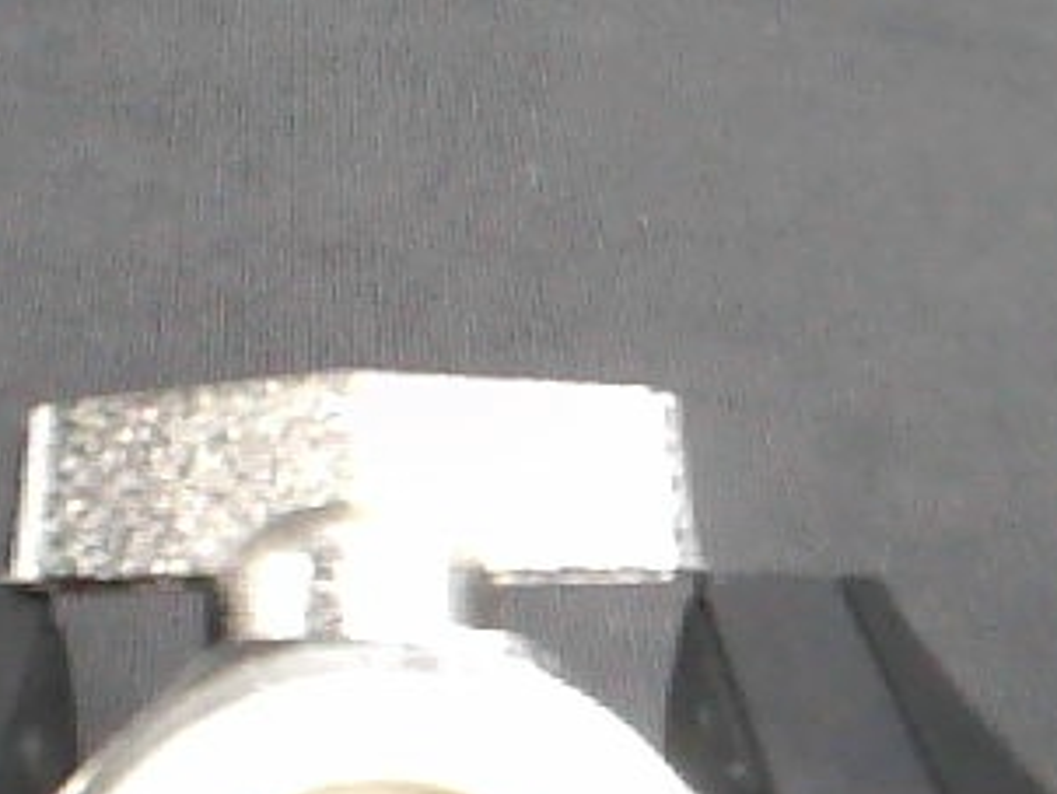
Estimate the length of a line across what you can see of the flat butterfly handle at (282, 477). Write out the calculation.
Real size ≈ 5.0 cm
Edges: (22, 477), (684, 477)
Size in pixels = 684 − 22 = 662 px
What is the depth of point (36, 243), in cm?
51.7
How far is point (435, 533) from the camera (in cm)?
11.4
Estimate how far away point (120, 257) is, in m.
0.515
